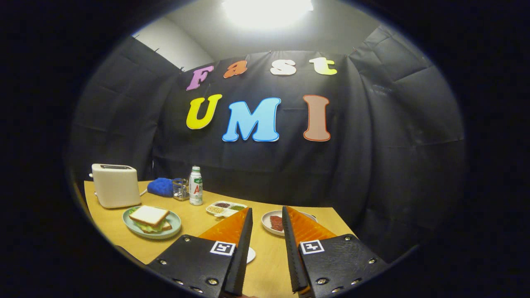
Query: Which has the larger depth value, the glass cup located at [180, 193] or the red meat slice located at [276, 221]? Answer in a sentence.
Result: The glass cup is more distant.
